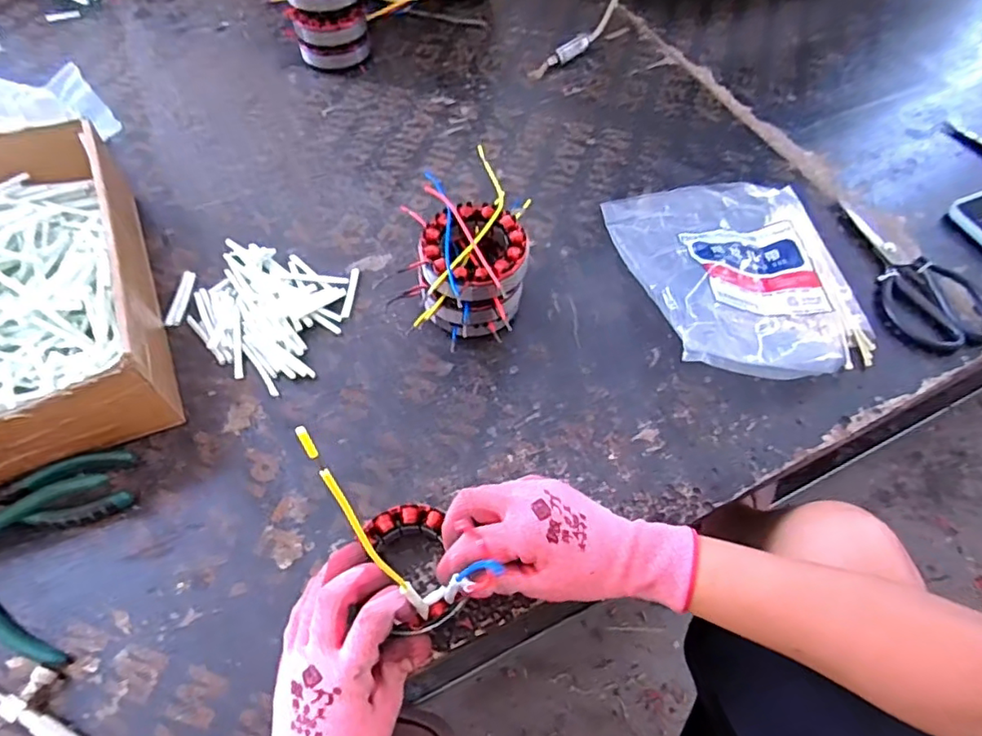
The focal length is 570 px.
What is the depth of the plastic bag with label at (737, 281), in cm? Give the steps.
Endpoints: (601, 207), (870, 363)
Real size ≈ 29.1 cm
Size in pixels = √((870 - 601)² + (363 - 207)²) = 311 px
Depth = focal length · real size / size in pixels = 570 · 29.1 / 311 = 53.3 cm
